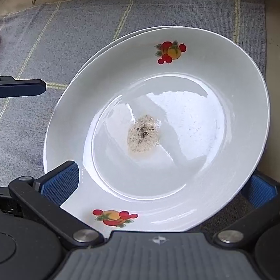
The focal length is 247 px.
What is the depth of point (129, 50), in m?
0.211
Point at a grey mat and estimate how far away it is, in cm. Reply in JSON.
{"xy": [134, 13], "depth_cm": 30.6}
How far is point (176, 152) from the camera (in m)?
0.179
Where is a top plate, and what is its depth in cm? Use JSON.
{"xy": [167, 112], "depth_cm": 19.6}
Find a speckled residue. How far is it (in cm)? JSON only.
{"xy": [143, 134], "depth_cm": 19.4}
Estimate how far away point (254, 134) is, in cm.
13.8
